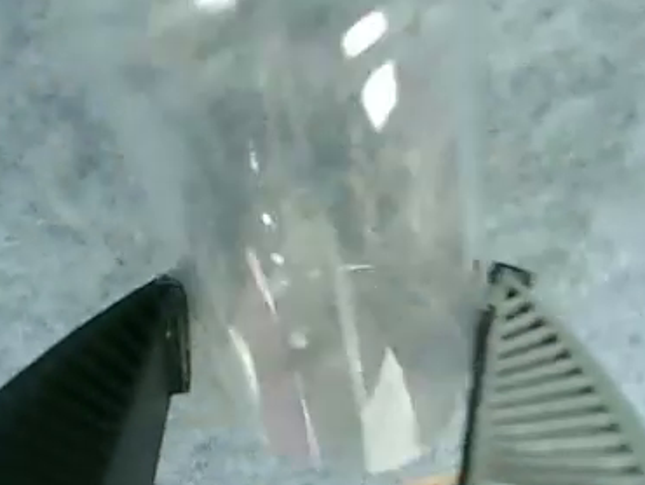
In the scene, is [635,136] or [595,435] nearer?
[595,435]

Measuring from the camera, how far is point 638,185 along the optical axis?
0.146 metres

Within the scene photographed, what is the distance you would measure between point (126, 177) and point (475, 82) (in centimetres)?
5.5

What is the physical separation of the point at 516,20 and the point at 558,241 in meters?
0.053

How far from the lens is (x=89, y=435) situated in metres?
0.094

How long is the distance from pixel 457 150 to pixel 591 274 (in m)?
0.049

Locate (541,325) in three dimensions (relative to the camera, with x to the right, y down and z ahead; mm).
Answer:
(30, 11, 116)

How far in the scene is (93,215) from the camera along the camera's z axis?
0.125 metres

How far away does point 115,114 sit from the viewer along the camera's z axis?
111 mm

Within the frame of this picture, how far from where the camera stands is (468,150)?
0.131m

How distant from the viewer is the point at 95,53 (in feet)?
0.338

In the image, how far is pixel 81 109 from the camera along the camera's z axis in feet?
0.359

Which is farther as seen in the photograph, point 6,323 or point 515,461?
point 6,323

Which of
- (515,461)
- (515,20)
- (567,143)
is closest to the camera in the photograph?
(515,461)

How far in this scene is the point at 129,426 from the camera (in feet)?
0.323

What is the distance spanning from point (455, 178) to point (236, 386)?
0.065m

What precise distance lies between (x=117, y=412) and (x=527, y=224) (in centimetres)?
8.3

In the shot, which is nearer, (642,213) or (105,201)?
(105,201)

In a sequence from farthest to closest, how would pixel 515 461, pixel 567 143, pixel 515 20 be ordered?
1. pixel 567 143
2. pixel 515 20
3. pixel 515 461

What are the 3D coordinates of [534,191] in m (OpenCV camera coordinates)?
(0.036, -0.009, 0.142)

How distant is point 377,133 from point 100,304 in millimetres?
59

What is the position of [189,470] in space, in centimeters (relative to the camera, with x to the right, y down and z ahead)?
(-3.2, 5.5, 19.3)

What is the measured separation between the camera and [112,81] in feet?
0.351
